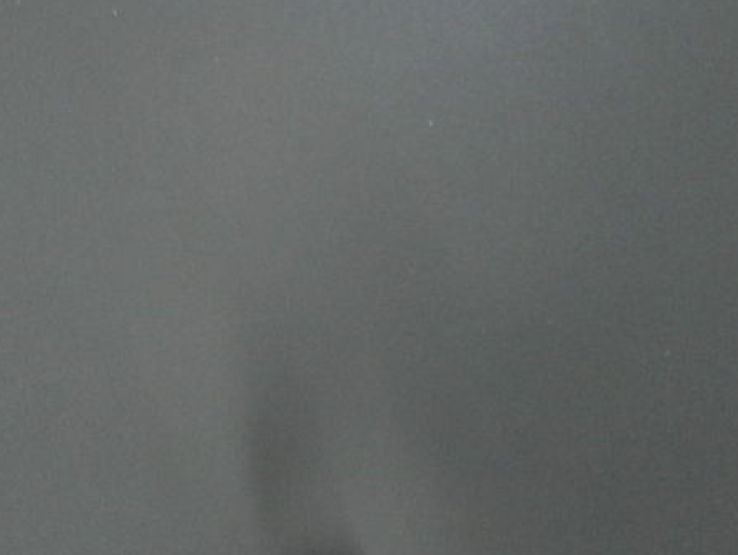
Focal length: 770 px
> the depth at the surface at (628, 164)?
Approximately 23.0 cm.
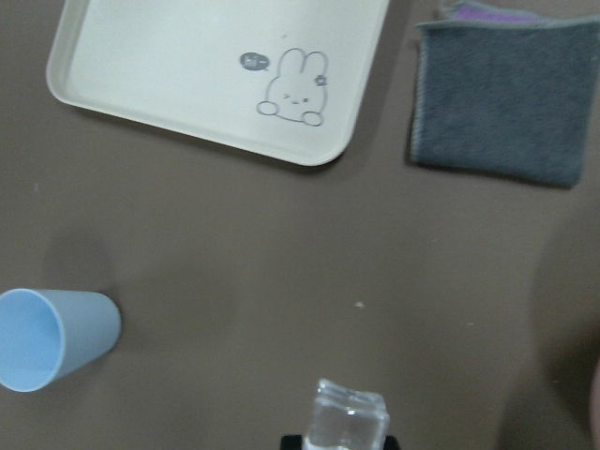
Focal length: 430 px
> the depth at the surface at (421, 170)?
Approximately 34.3 cm.
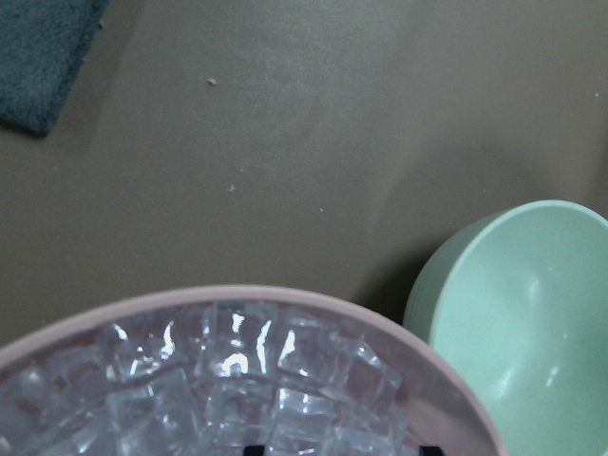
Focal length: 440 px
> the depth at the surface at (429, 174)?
Approximately 24.3 cm.
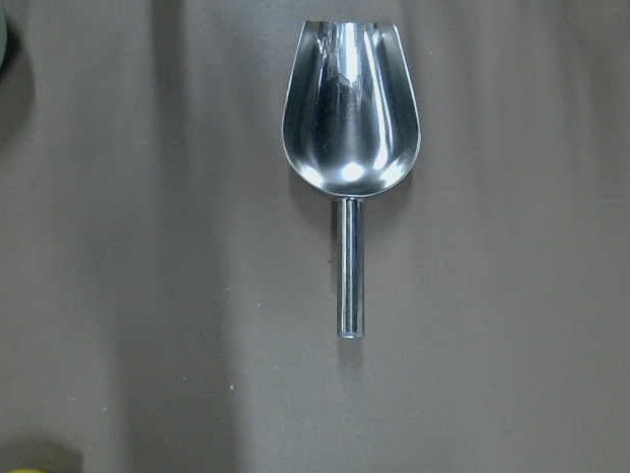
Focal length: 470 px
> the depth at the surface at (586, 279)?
Approximately 36.7 cm.
